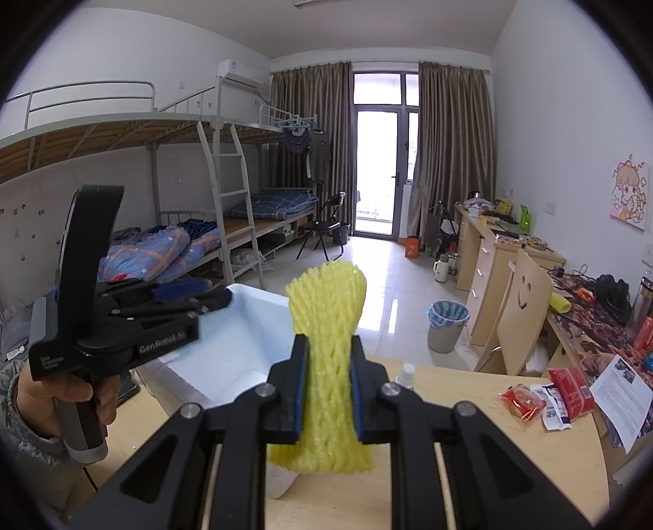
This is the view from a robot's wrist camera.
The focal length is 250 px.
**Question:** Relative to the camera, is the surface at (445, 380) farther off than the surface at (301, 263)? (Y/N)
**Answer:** N

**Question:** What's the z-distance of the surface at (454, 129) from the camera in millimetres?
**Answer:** The surface at (454, 129) sits about 2539 mm away.

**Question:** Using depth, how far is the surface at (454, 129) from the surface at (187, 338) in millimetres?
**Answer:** Around 3569 mm, point to point.

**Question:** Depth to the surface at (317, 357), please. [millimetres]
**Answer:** Its depth is about 102 mm.

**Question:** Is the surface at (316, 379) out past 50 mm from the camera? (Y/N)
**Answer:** Y

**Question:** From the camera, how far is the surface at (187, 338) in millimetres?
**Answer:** Close to 132 mm.

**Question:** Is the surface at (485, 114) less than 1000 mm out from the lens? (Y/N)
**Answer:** N

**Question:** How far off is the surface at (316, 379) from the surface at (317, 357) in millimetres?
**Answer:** 10 mm

